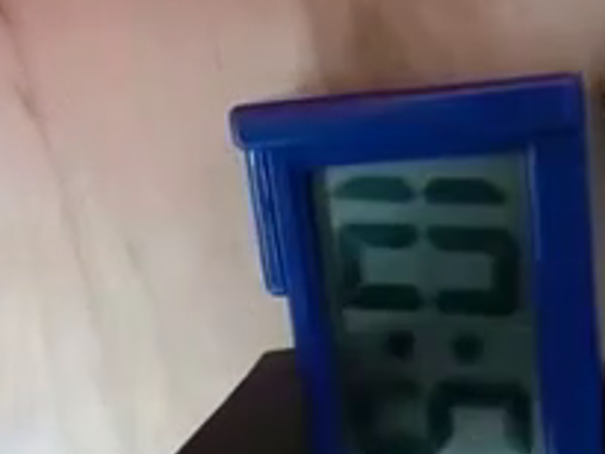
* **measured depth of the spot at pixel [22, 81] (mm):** 115
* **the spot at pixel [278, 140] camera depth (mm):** 92
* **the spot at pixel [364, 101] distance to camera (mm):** 90
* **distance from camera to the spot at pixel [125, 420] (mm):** 122
